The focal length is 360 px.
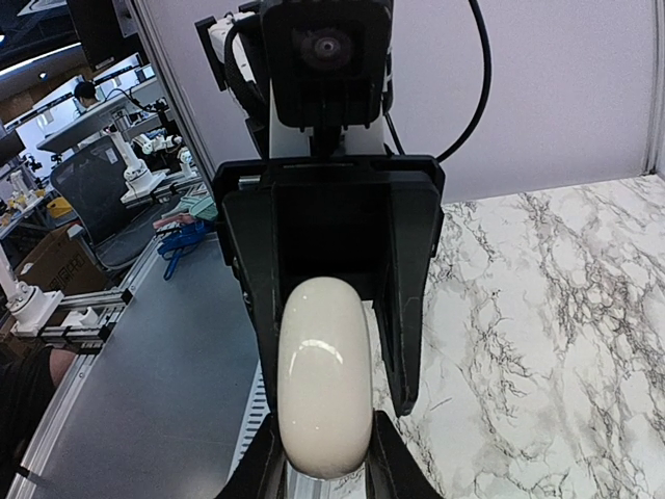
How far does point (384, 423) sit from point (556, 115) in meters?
0.749

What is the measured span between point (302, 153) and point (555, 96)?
0.673 metres

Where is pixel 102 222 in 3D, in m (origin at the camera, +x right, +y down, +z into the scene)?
(-1.337, -0.146, 1.876)

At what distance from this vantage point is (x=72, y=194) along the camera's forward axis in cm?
174.4

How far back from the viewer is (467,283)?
1.636 ft

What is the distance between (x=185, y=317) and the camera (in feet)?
2.023

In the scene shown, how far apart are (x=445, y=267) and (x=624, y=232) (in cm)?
34.0

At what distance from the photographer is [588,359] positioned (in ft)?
1.108

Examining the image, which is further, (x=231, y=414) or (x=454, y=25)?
(x=454, y=25)

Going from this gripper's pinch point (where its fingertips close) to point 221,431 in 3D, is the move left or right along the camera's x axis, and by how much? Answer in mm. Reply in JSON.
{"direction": "left", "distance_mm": 134}

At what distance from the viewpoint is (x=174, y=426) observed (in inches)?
17.04

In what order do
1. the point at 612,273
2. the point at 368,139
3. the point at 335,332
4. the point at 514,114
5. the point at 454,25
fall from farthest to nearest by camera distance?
1. the point at 514,114
2. the point at 454,25
3. the point at 612,273
4. the point at 368,139
5. the point at 335,332

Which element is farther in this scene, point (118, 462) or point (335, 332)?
point (118, 462)

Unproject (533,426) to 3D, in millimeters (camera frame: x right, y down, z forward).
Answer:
(225, 193, 305)

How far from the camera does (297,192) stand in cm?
13.8

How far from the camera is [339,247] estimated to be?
0.531 ft

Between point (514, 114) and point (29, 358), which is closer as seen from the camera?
point (514, 114)

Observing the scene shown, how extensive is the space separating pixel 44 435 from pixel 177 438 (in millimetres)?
327

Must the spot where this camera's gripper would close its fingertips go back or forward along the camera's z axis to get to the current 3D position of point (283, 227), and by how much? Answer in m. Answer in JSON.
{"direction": "forward", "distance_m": 0.054}

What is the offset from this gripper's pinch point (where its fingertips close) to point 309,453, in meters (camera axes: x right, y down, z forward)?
(-0.004, -0.006, -0.024)

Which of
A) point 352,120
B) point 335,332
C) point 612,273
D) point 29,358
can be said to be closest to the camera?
point 335,332

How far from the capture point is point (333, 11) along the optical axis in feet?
0.263

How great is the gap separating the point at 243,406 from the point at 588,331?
1.528ft

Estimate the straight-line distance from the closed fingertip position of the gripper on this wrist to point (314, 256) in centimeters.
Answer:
8.6

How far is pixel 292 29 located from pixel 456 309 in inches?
17.81

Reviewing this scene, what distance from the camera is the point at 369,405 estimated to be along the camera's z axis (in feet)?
0.255

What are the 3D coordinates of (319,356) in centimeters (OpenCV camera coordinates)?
(-0.1, 2.5, 8.0)
